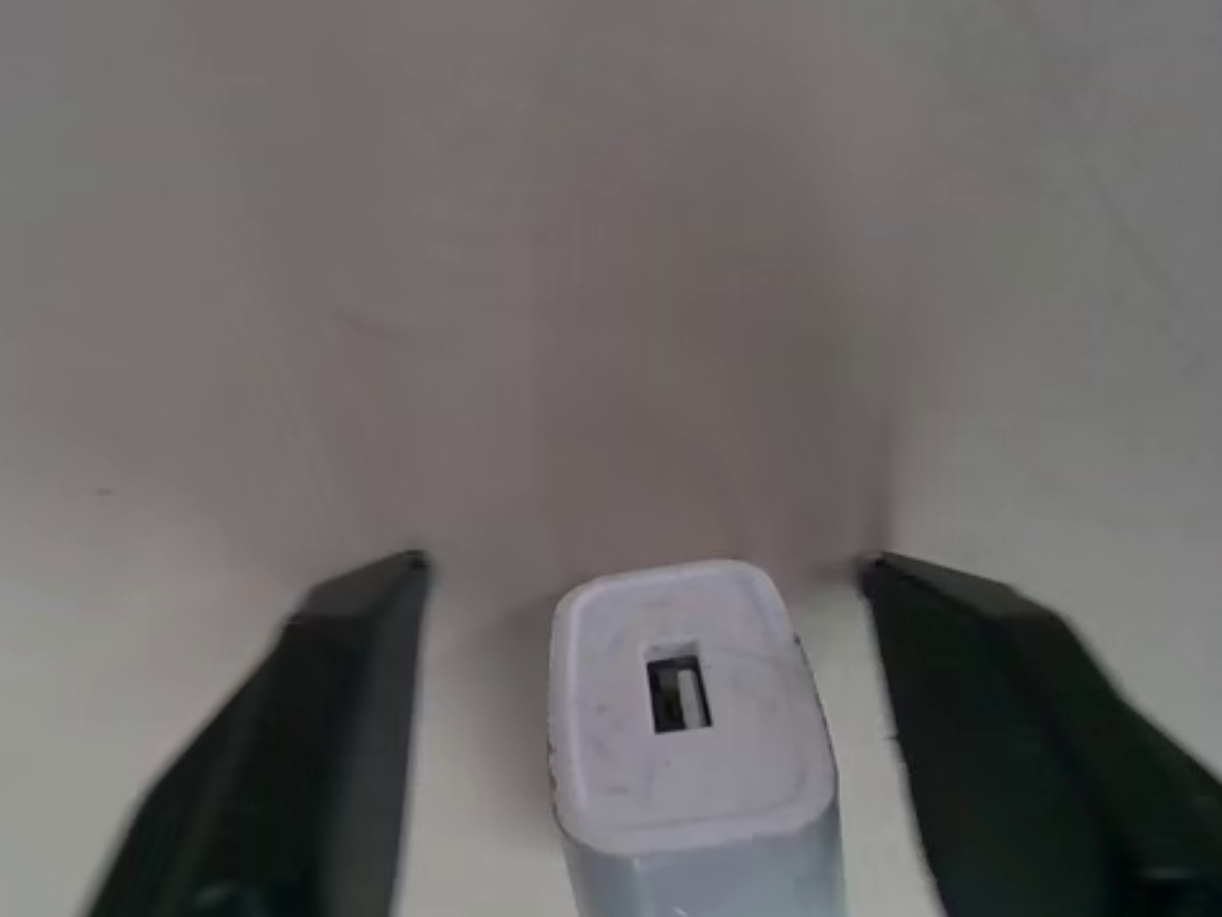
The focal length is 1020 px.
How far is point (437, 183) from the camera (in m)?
0.086
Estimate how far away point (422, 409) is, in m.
0.097
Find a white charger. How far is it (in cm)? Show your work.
Pixel: (686, 725)
Opposite edges: (569, 856), (838, 833)
Apparent size = √((838 - 569)² + (856 - 833)²) = 270 px
Physical size ≈ 2.2 cm
Distance from the camera = focal length · physical size / apparent size = 1020 · 2.2 / 270 = 8.3 cm
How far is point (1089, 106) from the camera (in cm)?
8.4
